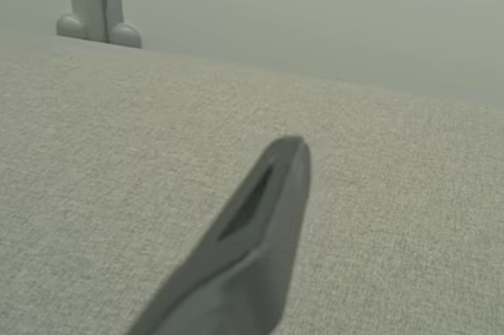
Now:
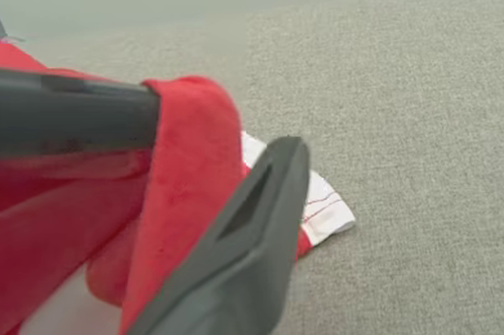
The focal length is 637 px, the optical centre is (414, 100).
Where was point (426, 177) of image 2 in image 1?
out of view
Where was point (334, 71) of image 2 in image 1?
[438, 193]
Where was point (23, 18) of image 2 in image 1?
[141, 12]
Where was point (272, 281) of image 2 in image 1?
on the gripper
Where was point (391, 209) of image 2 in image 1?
out of view
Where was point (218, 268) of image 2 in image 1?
on the gripper
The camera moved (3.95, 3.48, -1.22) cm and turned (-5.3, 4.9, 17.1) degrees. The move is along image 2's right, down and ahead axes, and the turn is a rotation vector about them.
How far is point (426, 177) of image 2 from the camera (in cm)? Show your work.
In image 1: out of view, so can't triangulate
Depth ≈ 28.4 cm
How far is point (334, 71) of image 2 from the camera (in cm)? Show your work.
In image 1: (438, 193)
Lens distortion: small
Without the rotation = (438, 193) rotated by (5.3, -4.9, -17.1) degrees = (402, 131)
Disparity in x = 402 - 334 = 68 px
Pixels from centre = 402 - 414 = -12 px
Depth = (focal length × move right - pixels from centre × move ahead) / disparity = (637 × 3.95 - (-12) × (-1.22)) / 68 = (2516.15 - 14.64) / 68 = 2501.51 / 68 = 36.8 cm
